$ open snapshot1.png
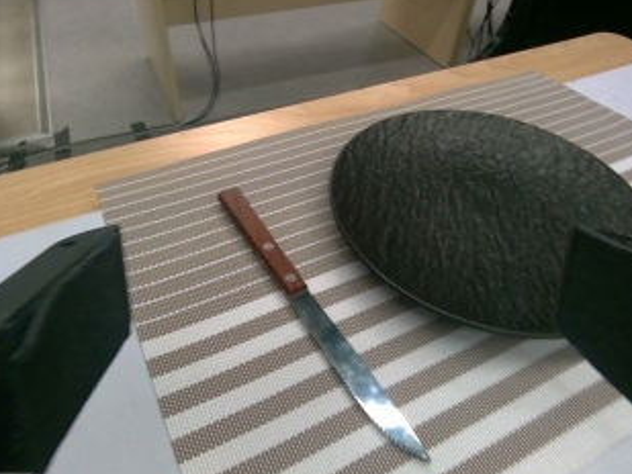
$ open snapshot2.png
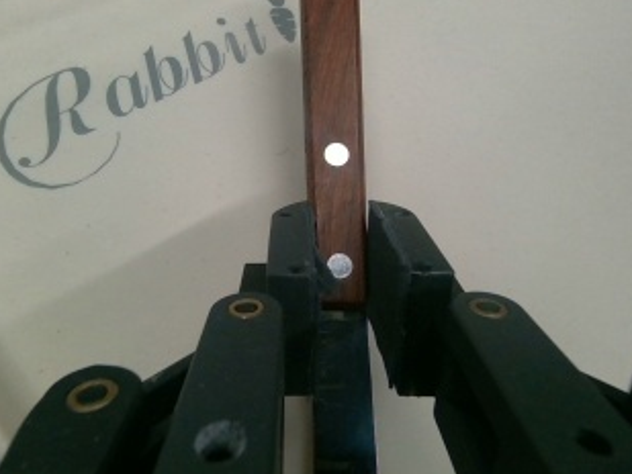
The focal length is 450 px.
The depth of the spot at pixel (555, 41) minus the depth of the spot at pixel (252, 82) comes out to fifty-five millimetres.
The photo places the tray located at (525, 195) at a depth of one hundred fifty-nine millimetres.
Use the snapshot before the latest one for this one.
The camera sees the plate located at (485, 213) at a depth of three hundred nine millimetres.
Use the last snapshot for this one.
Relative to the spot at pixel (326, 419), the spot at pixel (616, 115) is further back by one hundred millimetres.
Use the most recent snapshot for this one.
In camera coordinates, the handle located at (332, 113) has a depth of ninety-four millimetres.
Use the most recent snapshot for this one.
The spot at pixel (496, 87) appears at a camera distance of one hundred seventy-two millimetres.
